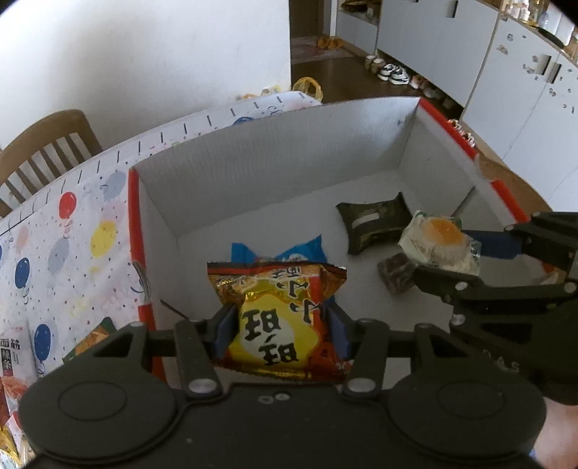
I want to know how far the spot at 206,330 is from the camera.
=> 103 millimeters
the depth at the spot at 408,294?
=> 229 millimeters
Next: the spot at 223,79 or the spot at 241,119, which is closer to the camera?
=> the spot at 241,119
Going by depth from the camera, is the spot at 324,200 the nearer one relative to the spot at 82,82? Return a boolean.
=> true
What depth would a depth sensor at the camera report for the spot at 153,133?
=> 354 millimeters
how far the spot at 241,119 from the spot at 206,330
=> 324 millimeters
